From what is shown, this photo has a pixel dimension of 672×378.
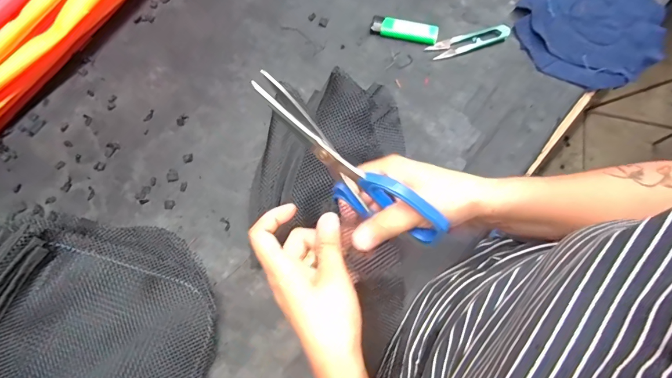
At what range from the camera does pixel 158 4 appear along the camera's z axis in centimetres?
47.0

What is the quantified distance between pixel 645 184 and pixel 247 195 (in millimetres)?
362

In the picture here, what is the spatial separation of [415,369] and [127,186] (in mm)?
351

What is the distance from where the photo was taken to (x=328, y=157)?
28.3 cm

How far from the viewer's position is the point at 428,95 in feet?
1.46

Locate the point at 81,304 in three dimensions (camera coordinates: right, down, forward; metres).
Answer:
(-0.239, 0.109, 0.336)

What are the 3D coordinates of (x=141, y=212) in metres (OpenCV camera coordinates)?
(-0.212, 0.026, 0.394)

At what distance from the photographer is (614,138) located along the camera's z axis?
1.32m

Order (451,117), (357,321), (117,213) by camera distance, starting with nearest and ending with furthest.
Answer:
(357,321), (117,213), (451,117)

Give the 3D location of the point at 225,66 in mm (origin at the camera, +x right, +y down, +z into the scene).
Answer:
(-134, -148, 446)

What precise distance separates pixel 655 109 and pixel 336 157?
5.466 feet

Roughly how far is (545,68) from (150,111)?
0.47 meters

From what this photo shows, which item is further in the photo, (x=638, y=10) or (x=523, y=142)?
(x=638, y=10)

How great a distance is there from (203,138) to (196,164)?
3.2 cm

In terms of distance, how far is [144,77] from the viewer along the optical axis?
44.0cm

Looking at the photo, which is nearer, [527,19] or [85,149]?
[85,149]

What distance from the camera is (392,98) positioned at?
43.9 cm

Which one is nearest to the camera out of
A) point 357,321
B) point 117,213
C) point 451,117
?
point 357,321

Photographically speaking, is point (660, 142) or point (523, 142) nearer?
point (523, 142)

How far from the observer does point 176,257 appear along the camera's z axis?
375 millimetres

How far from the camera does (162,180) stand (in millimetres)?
403

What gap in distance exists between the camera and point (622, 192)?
0.31 meters

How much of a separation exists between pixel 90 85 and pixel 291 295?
37.4 centimetres
